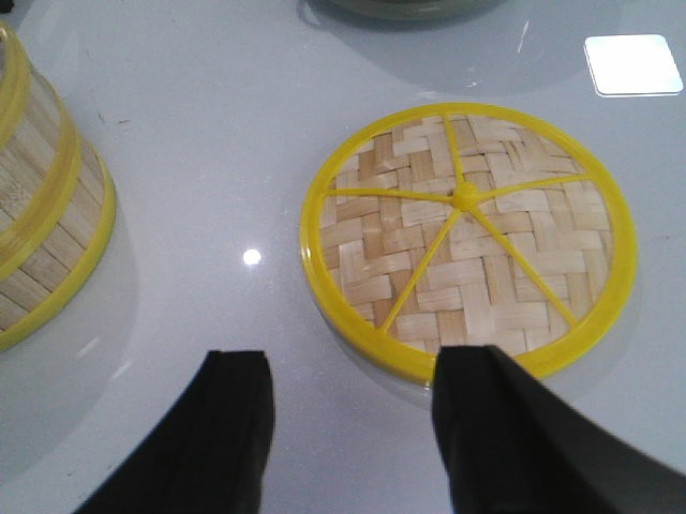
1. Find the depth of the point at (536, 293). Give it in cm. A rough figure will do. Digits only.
32
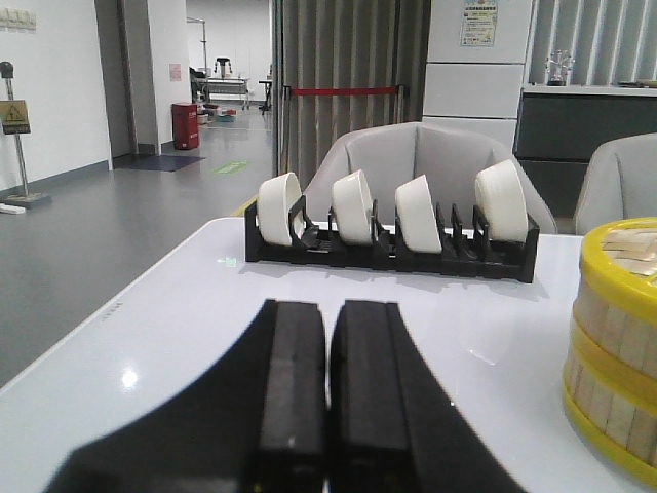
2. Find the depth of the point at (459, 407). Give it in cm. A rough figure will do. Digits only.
43
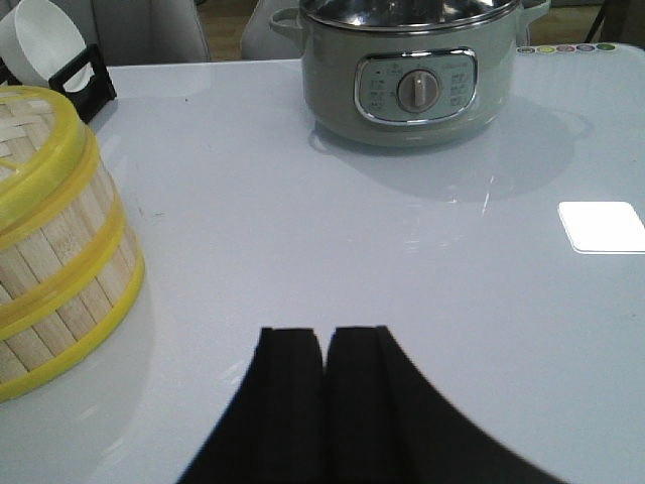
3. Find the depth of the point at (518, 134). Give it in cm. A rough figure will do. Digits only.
57
